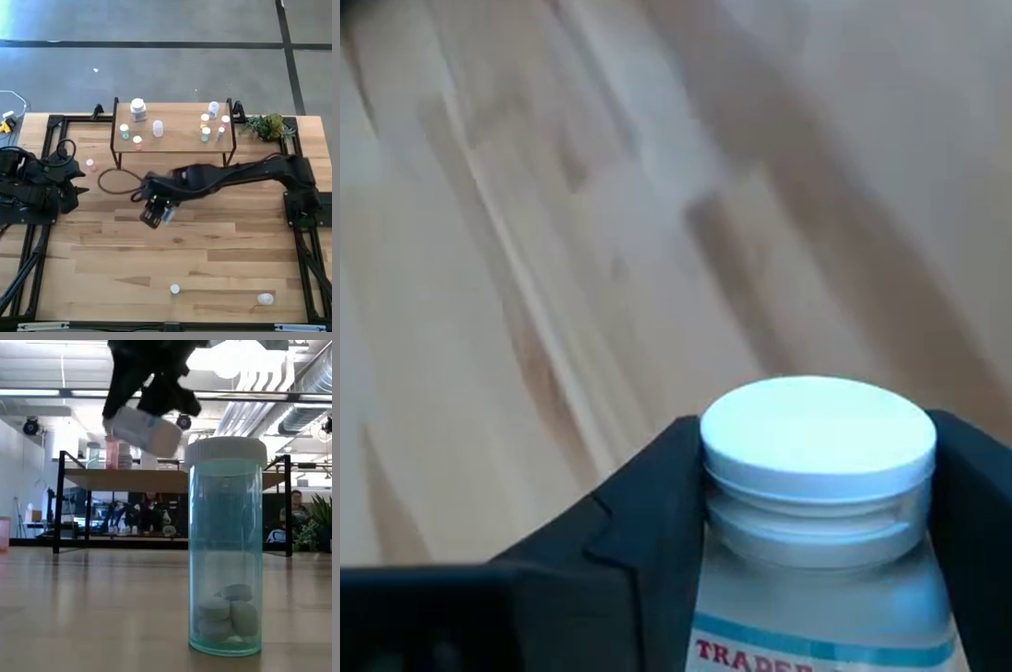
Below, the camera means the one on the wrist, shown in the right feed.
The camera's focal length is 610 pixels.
Prompt: Depth-wise, the white-capped bottle at (x=820, y=448) or the spot at pixel (x=954, y=52): which comes first? Tell me briefly.
Response: That's the white-capped bottle at (x=820, y=448).

Prompt: Tell me how far into the scene the white cap at (x=818, y=532) sits, measured from the camera. Tell me briefly.
Response: I'd say 8.4cm.

Prompt: Measure the straight-line distance from the white-capped bottle at (x=820, y=448) to the white cap at (x=818, y=532). Tell me briefly.
Response: Around 1.2cm.

Prompt: Depth to the spot at pixel (x=871, y=363), please. Tell me briefly.
Response: About 25.1cm from the camera.

Prompt: Which is farther from the spot the photo was taken from, the spot at pixel (x=801, y=478) or the spot at pixel (x=824, y=318)? Tell me briefly.
Response: The spot at pixel (x=824, y=318) is farther.

Prompt: Could you work out the distance between the spot at pixel (x=743, y=315) and the spot at pixel (x=801, y=478)? Tell me briefly.
Response: I'd say 19.2cm.

Prompt: the depth at the spot at pixel (x=732, y=75)? Tell me briefly.
Response: Depth: 29.5cm.

Prompt: how far away is the spot at pixel (x=824, y=318) from the spot at pixel (x=954, y=52)
Tell me briefly.
Response: The distance is about 13.7cm.

